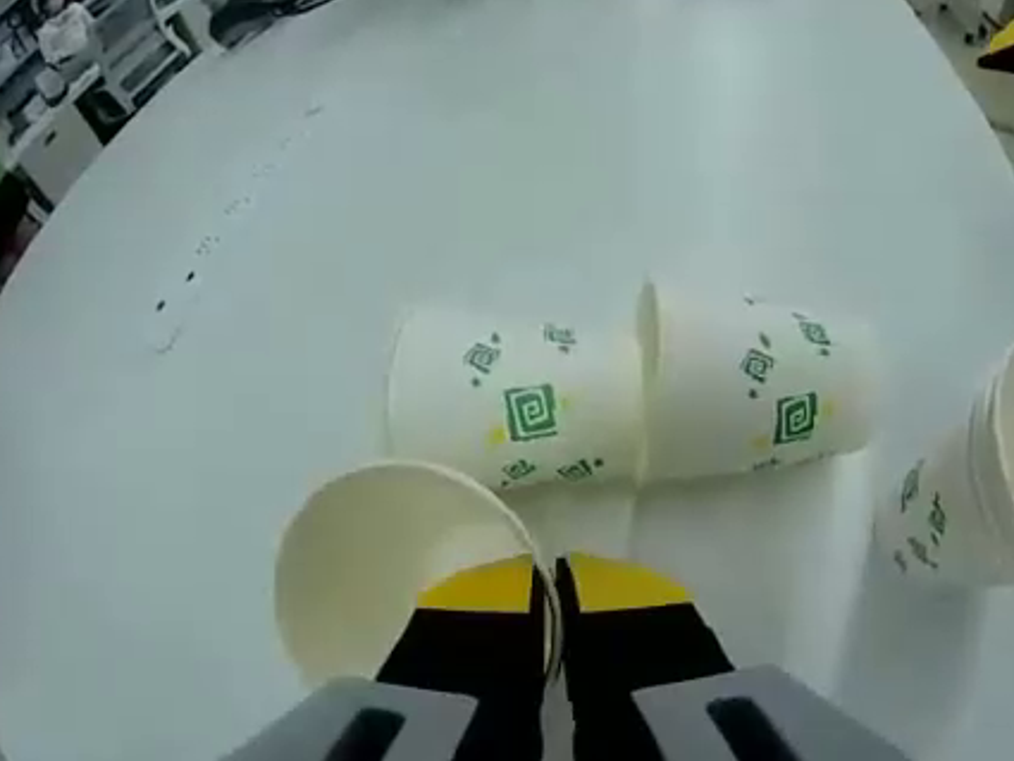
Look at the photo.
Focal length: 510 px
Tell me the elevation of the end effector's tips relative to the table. 69 mm
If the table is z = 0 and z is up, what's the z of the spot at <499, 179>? 0 mm
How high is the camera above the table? 198 mm
